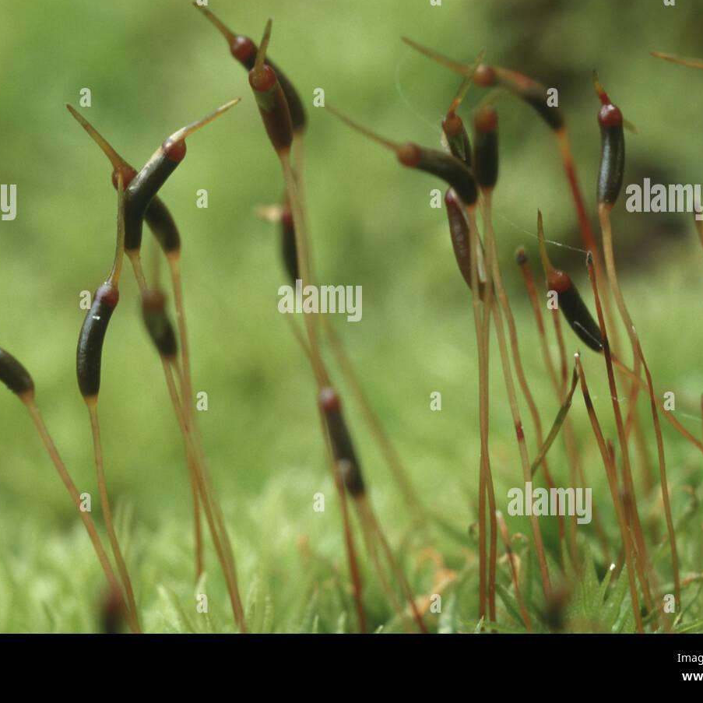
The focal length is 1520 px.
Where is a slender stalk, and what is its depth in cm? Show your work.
Location: (318, 369)
Opposite edges: (286, 150), (363, 628)
Apparent span = sqrt((363 - 286)**2 + (628 - 150)**2) = 484 px
Actual span ~ 1.4 cm
Depth = focal length * actual span / apparent span = 1520 * 1.4 / 484 = 4.4 cm
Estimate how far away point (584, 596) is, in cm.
4.7
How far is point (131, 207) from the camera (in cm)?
4.1
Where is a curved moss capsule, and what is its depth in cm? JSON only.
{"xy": [503, 82], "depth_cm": 4.4}
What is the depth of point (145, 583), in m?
0.058
